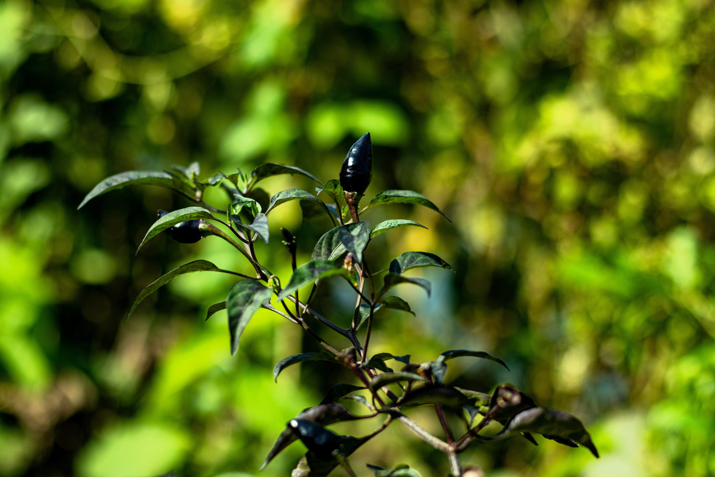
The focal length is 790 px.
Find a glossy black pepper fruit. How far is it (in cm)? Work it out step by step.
Position in the image: (357, 166)
Edge pixels: (351, 191), (366, 132)
Size in the image = √((366 - 351)² + (191 - 132)²) = 61 px
Physical size ≈ 2.2 cm
Depth = focal length · physical size / size in the image = 790 · 2.2 / 61 = 28.5 cm
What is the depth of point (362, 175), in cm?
28.4
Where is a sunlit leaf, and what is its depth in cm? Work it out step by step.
Position in the image: (137, 179)
Edge pixels: (90, 190), (191, 189)
Size in the image = √((191 - 90)² + (190 - 189)²) = 101 px
Physical size ≈ 3.7 cm
Depth = focal length · physical size / size in the image = 790 · 3.7 / 101 = 28.9 cm
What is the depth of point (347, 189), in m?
0.29
